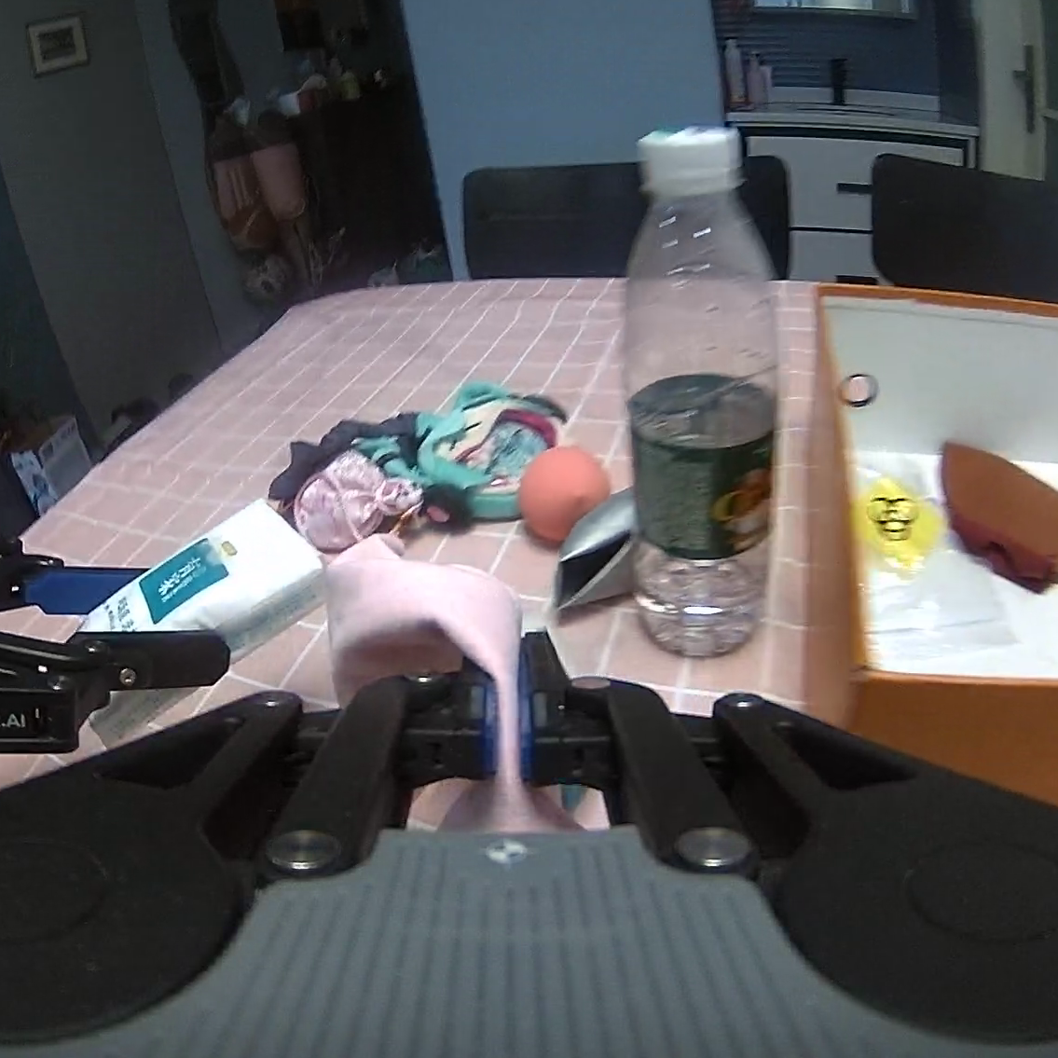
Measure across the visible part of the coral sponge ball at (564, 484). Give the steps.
Physical size ≈ 5.5 cm
Endpoints: (524, 527), (593, 455)
Size in pixels = √((593 - 524)² + (527 - 455)²) = 100 px
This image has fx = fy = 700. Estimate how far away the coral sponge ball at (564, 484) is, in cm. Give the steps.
Depth = focal length · physical size / size in pixels = 700 · 5.5 / 100 = 38.5 cm
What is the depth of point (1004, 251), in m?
0.63
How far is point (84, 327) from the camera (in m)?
2.13
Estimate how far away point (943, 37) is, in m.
1.61
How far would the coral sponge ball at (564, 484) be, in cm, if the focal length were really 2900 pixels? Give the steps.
Depth = focal length · physical size / size in pixels = 2900 · 5.5 / 100 = 159.5 cm
